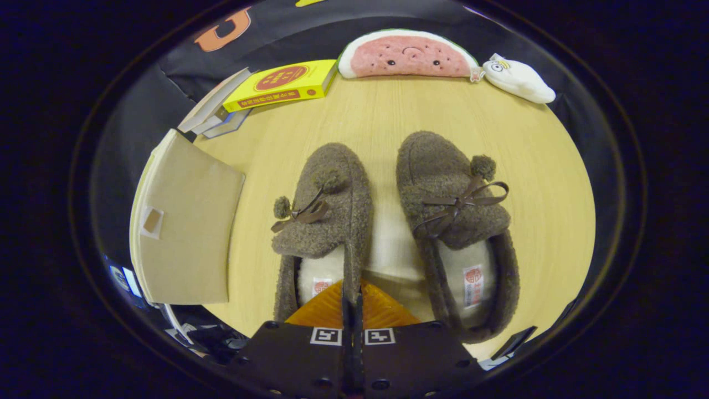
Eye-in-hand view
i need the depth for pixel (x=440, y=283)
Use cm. 11.7 cm or so.
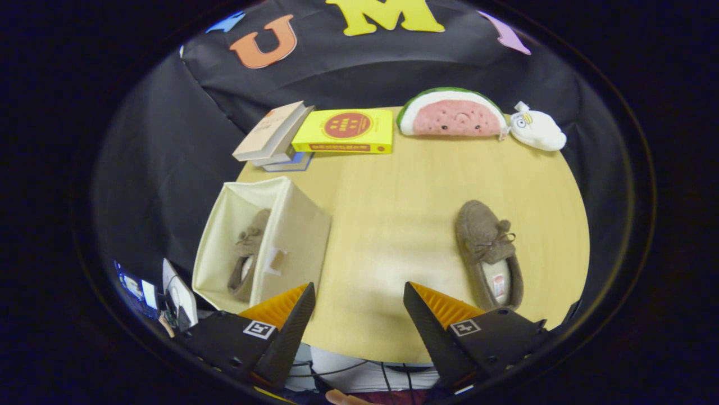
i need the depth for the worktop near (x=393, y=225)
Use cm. 35.8 cm or so.
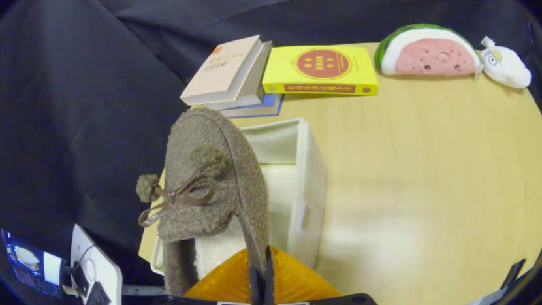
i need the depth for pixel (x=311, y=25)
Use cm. 61.0 cm or so.
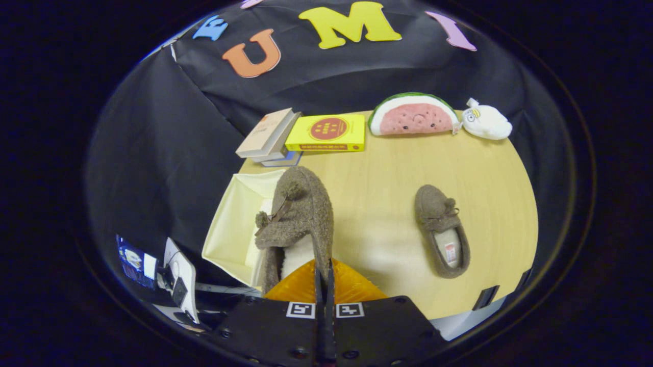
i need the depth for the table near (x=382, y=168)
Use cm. 45.6 cm or so.
